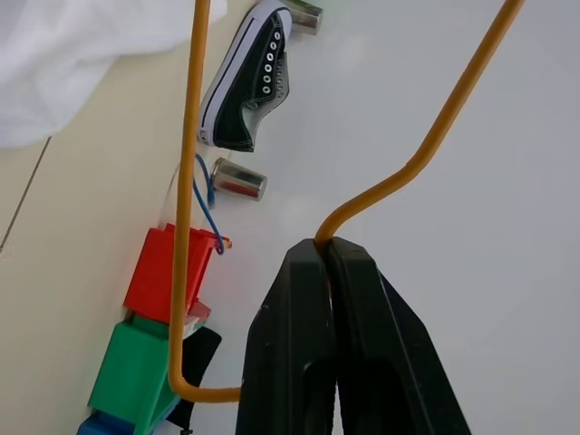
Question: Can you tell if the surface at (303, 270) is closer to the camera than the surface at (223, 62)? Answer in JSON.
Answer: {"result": true}

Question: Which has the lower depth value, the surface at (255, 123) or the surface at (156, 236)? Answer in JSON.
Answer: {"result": "surface at (156, 236)"}

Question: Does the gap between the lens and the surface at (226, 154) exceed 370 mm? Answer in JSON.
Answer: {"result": true}

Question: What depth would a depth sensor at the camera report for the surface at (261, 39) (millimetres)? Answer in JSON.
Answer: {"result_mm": 492}

